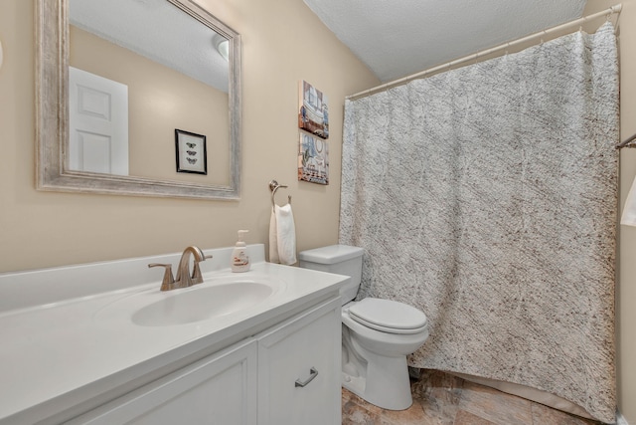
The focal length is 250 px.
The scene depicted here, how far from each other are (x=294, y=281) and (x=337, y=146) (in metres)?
1.26

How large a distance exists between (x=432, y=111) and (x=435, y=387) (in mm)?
1688

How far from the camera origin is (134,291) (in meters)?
0.81

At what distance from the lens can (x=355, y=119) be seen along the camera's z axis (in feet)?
6.28

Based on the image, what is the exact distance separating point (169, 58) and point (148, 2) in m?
0.19

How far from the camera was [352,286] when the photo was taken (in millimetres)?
1664

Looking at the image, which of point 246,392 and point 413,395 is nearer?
point 246,392

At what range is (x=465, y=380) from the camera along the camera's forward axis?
1548 millimetres

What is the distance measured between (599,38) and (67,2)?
6.89 ft

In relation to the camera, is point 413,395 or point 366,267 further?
point 366,267

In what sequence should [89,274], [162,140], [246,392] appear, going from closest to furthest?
[246,392] → [89,274] → [162,140]

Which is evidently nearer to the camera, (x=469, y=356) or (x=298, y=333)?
(x=298, y=333)

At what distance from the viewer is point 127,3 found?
88cm

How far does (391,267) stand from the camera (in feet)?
5.57

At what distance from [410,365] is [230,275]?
1290 mm

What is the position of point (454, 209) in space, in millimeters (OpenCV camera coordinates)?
(821, -18, 1511)

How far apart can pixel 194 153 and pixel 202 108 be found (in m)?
0.20

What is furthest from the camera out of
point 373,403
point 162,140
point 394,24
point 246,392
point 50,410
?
point 394,24

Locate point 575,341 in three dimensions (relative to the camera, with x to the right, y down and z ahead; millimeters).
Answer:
(1238, 620, 1207)

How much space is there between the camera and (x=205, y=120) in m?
1.07

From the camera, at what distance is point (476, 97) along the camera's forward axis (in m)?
1.47

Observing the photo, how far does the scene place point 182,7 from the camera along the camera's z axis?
39.5 inches

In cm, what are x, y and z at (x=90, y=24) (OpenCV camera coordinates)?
(-72, -59, 79)
